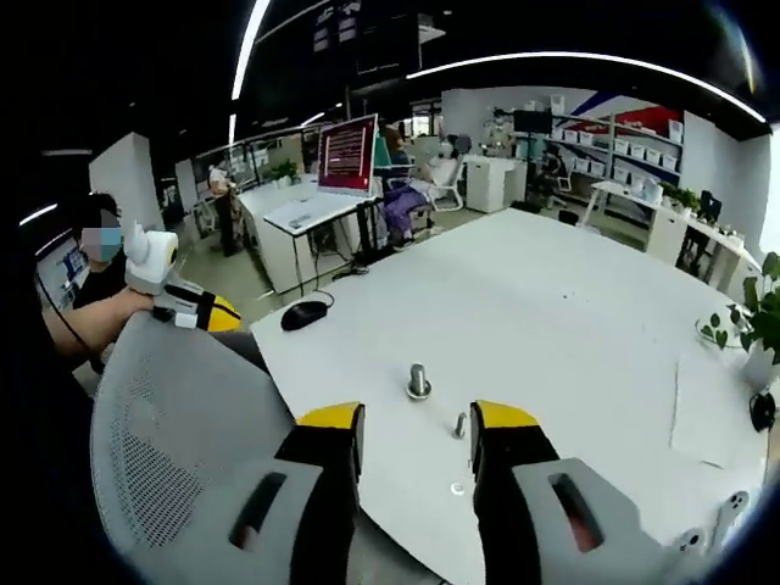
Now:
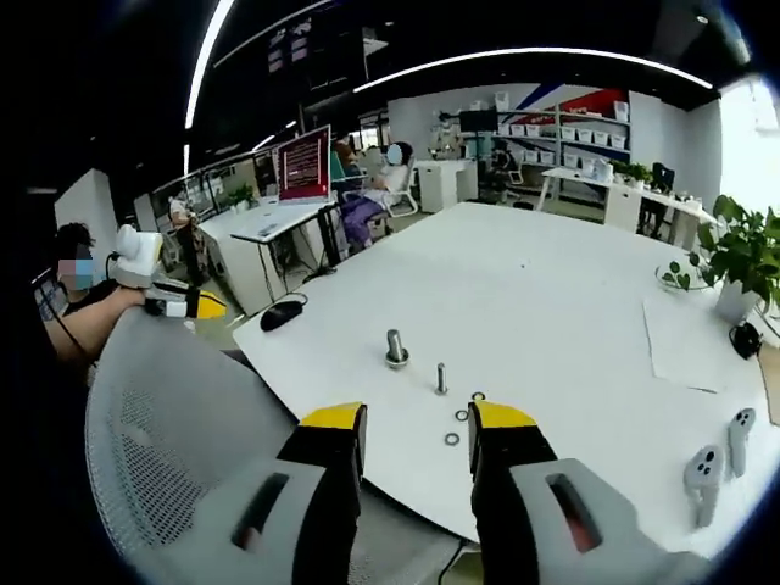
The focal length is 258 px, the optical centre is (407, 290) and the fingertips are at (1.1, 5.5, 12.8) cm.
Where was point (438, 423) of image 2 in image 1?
[450, 469]
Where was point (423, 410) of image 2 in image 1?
[437, 452]
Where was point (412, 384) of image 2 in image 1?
[429, 420]
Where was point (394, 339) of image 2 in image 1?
[418, 373]
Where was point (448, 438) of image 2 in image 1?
[456, 488]
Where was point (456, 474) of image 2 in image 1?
[459, 522]
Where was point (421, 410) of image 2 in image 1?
[435, 452]
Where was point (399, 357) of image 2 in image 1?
[420, 390]
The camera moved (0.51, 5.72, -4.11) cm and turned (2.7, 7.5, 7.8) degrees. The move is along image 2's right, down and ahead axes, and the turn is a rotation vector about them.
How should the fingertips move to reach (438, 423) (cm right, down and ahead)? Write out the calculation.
In image 1: (450, 469)
Lens distortion: too large to triangulate
Depth by eye ≈ 30.6 cm
Right of the camera ≈ 4.1 cm
Down from the camera ≈ 17.6 cm
Offset = (right, down, depth) − fingertips = (4.1, 17.6, 30.6) − (1.1, 5.5, 12.8) = (3.0, 12.1, 17.8) cm
Between the fingers? no
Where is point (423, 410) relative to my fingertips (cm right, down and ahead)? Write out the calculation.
In image 1: (437, 452)
Lens distortion: too large to triangulate
Depth by eye ≈ 32.7 cm
Right of the camera ≈ 2.2 cm
Down from the camera ≈ 16.5 cm
Offset = (right, down, depth) − fingertips = (2.2, 16.5, 32.7) − (1.1, 5.5, 12.8) = (1.1, 11.0, 19.9) cm
Between the fingers? no
